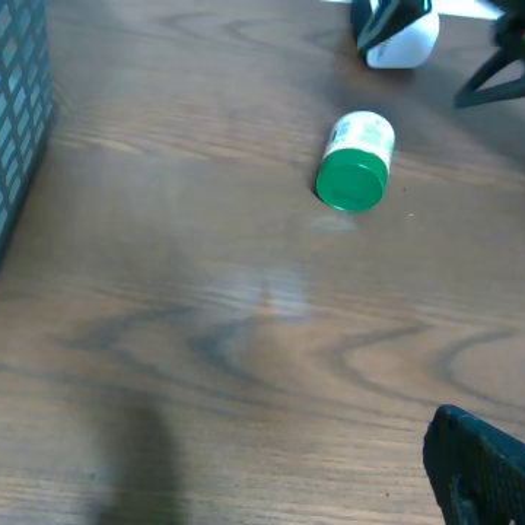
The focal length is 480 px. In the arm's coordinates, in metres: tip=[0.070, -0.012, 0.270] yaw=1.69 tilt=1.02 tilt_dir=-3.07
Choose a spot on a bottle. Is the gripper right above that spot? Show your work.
Bottle: at (358, 155)
Going straight down, the gripper lands at: (161, 523)
Offset right in the picture: about 0.171 m
Offset up in the picture: about 0.306 m
Picture right, in the arm's axes = (cos(yaw), sin(yaw)) = (cos(1.69), sin(1.69)) = (-0.119, 0.993)
Picture up, in the arm's axes = (-sin(yaw), cos(yaw)) = (-0.993, -0.119)
Move = offset right * picture right + offset up * picture up = 0.171 * (-0.119, 0.993) + 0.306 * (-0.993, -0.119) = (-0.324, 0.133) m
Target = tip + move = (0.070, -0.012) + (-0.324, 0.133) = (-0.254, 0.121) m
Distance to move = sqrt((-0.324)^2 + 0.133^2) = 0.350 m
Lined up (within 0.02 m)? 0.350 >= 0.02, so no
